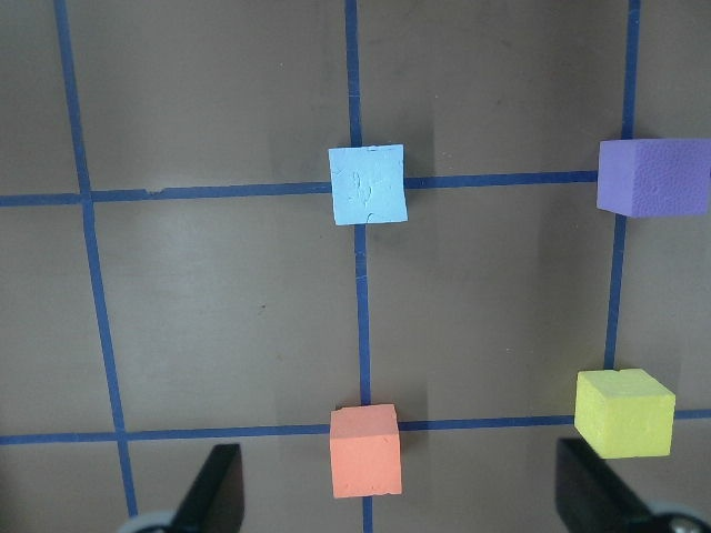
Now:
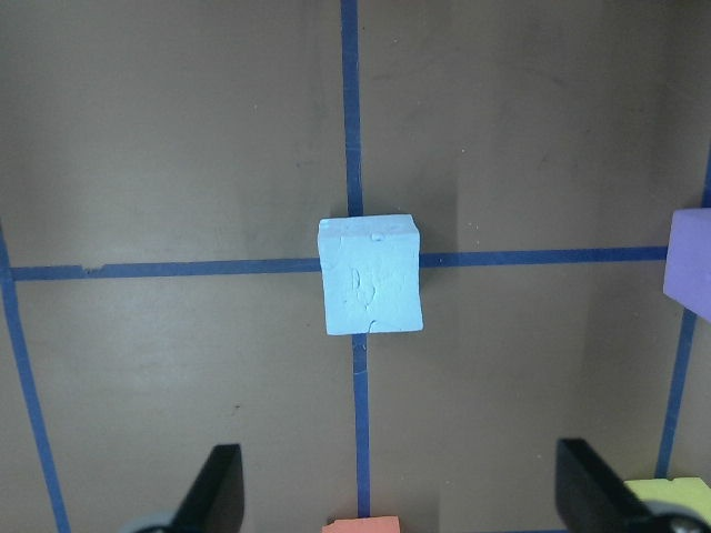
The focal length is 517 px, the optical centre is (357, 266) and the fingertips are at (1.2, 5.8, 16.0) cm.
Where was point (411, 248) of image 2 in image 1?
[397, 157]
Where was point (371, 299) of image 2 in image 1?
[369, 196]
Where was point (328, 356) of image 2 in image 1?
[336, 264]
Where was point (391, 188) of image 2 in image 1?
[383, 126]
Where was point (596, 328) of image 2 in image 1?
[546, 238]
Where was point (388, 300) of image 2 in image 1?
[381, 197]
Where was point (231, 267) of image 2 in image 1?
[261, 189]
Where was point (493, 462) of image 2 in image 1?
[471, 355]
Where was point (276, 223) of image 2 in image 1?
[296, 154]
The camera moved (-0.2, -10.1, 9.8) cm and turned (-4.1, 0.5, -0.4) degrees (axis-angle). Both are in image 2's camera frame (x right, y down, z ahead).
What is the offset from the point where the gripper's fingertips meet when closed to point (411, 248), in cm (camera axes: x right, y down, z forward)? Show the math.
In image 1: (397, 157)
Lens distortion: small
Corrected for the turn = (397, 157) rotated by (4.1, -0.5, 0.4) degrees = (394, 118)
Disparity in y = 118 - 248 = -130 px
Pixels from centre = 118 - 266 = -148 px
Depth = (focal length · move down - pixels from centre · move ahead) / disparity = (517 · (-10.1) - (-148) · 9.8) / (-130) = (-5221.7 - (-1450.4)) / (-130) = -3771.3 / (-130) = 29.0 cm
Right of the camera = (x - centre x) · depth / focal length = (411 - 357) · 29.0 / 517 = 3.0 cm
Down from the camera = (y - centre y) · depth / focal length = (248 - 266) · 29.0 / 517 = -1.0 cm
Offset = (right, down, depth) - fingertips = (3.0, -1.0, 29.0) - (1.2, 5.8, 16.0) = (1.8, -6.8, 13.0) cm
Would closing now pinch that exact spot? no
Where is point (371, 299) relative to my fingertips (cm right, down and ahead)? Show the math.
In image 1: (369, 196)
Lens distortion: small
Corrected for the turn = (369, 196) rotated by (4.1, -0.5, 0.4) degrees = (365, 158)
Disparity in y = 158 - 299 = -141 px
Pixels from centre = 158 - 266 = -108 px
Depth = (focal length · move down - pixels from centre · move ahead) / disparity = (517 · (-10.1) - (-108) · 9.8) / (-141) = (-5221.7 - (-1058.4)) / (-141) = -4163.3 / (-141) = 29.5 cm
Right of the camera = (x - centre x) · depth / focal length = (371 - 357) · 29.5 / 517 = 0.8 cm
Down from the camera = (y - centre y) · depth / focal length = (299 - 266) · 29.5 / 517 = 1.9 cm
Offset = (right, down, depth) - fingertips = (0.8, 1.9, 29.5) - (1.2, 5.8, 16.0) = (-0.4, -3.9, 13.5) cm
Would closing now pinch that exact spot? no
